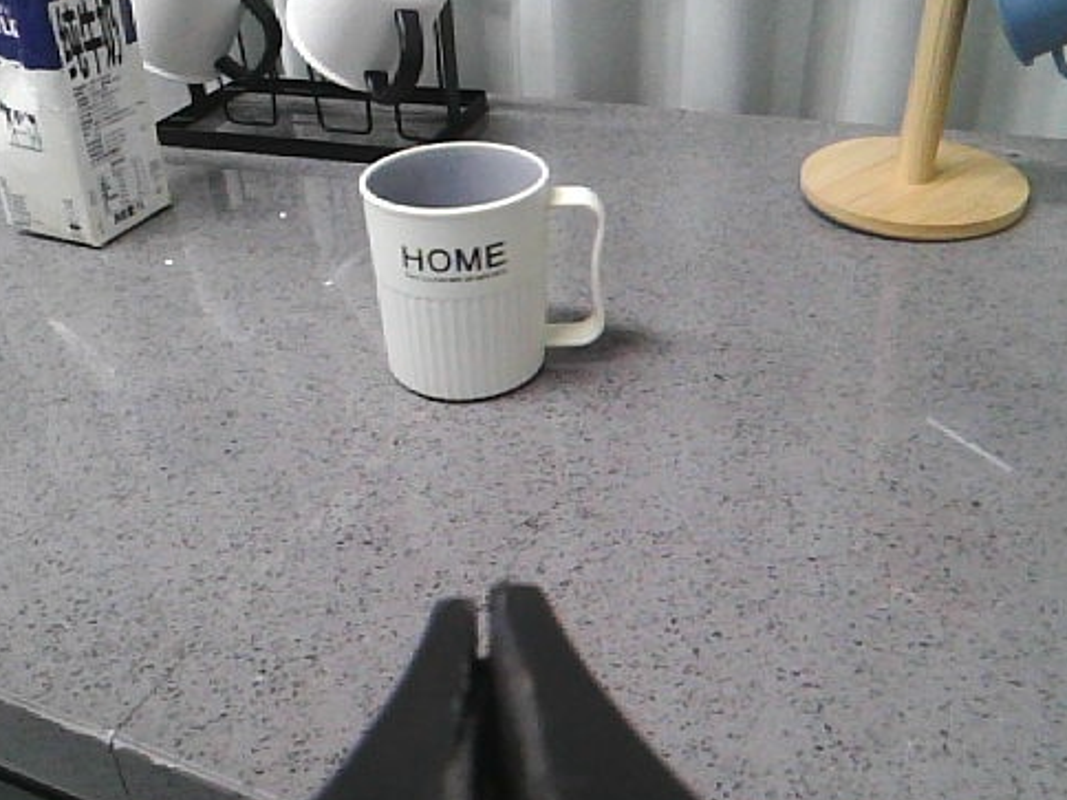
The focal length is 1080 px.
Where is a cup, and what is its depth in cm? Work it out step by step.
Location: (448, 329)
Edges: (472, 142), (512, 388)
Size in pixels = √((512 - 472)² + (388 - 142)²) = 249 px
Physical size ≈ 10.9 cm
Depth = focal length × physical size / size in pixels = 1080 × 10.9 / 249 = 47.3 cm
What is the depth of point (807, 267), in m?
0.560
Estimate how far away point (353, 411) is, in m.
0.479
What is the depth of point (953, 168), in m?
0.619
